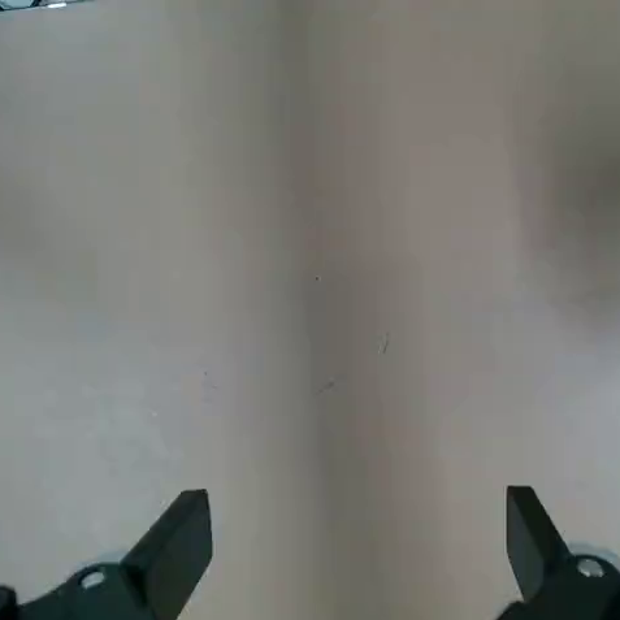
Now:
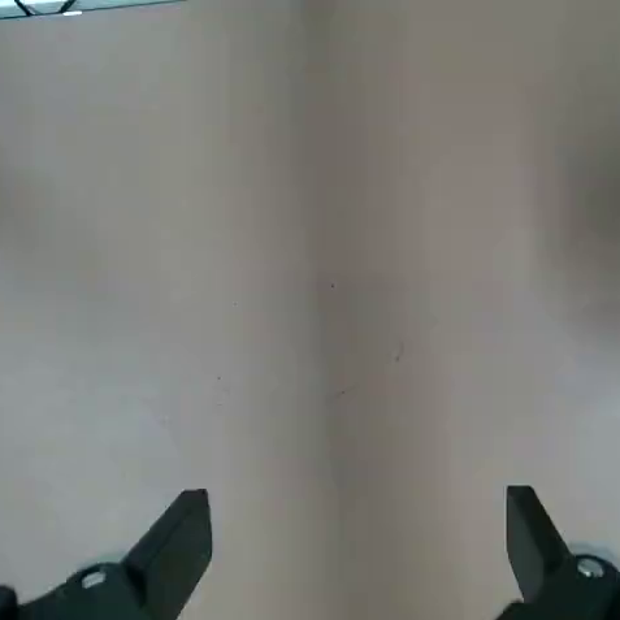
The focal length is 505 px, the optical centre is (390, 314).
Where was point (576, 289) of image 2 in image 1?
[562, 276]
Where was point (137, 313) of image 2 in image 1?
[122, 313]
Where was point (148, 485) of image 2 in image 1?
[140, 484]
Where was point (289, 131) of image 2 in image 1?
[268, 126]
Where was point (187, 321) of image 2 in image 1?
[173, 320]
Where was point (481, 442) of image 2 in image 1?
[471, 433]
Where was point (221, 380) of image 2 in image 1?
[209, 377]
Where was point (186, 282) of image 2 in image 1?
[170, 281]
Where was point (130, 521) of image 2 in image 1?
[123, 521]
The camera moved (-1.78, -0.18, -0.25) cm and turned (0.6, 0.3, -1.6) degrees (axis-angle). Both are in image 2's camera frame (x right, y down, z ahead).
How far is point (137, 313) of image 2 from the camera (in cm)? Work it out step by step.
In image 1: (122, 313)
Lens distortion: small
Without the rotation = (122, 313) rotated by (-0.6, -0.3, 1.6) degrees = (119, 311)
Shift in x = 119 - 137 = -18 px
Pixels from centre = 119 - 390 = -271 px
Depth = (focal length * move right - pixels from centre * move ahead) / shift = (505 * (-1.78) - (-271) * (-0.25)) / (-18) = (-898.9 - 67.75) / (-18) = -966.65 / (-18) = 53.7 cm
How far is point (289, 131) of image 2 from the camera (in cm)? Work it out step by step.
In image 1: (268, 126)
Lens distortion: small
Without the rotation = (268, 126) rotated by (-0.6, -0.3, 1.6) degrees = (271, 128)
Shift in x = 271 - 289 = -18 px
Pixels from centre = 271 - 390 = -119 px
Depth = (focal length * move right - pixels from centre * move ahead) / shift = (505 * (-1.78) - (-119) * (-0.25)) / (-18) = (-898.9 - 29.75) / (-18) = -928.65 / (-18) = 51.6 cm
